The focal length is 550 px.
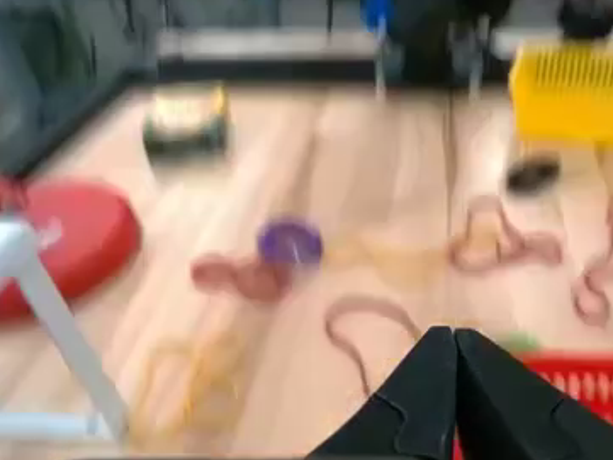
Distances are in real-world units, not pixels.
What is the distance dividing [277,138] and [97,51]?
3.039 meters

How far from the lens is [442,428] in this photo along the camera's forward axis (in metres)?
0.063

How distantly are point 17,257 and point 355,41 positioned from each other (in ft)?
1.964

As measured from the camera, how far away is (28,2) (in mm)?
2934

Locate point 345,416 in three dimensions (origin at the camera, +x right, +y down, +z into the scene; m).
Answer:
(0.022, 0.103, 0.300)

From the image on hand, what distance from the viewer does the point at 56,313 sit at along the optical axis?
10.33 inches

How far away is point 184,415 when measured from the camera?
1.047 ft

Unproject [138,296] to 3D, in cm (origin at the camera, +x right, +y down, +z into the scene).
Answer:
(-11.5, 4.7, 41.0)

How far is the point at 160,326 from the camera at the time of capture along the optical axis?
0.380m

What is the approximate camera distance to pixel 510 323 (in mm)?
333

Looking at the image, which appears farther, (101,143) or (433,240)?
(101,143)

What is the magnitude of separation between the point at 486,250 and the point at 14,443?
0.316m

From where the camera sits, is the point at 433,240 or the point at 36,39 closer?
the point at 433,240

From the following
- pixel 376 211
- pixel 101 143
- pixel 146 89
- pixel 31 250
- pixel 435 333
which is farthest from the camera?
pixel 146 89

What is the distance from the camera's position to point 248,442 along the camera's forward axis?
29.8cm

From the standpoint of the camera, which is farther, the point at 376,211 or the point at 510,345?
the point at 376,211

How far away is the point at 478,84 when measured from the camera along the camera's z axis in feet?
2.007

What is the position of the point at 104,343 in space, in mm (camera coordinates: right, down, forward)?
(-127, 74, 375)

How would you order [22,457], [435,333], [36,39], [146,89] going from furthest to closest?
[36,39], [146,89], [22,457], [435,333]

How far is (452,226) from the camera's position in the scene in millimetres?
423

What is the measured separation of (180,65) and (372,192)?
364 millimetres

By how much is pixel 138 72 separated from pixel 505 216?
1.651 ft

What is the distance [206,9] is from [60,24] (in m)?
0.780
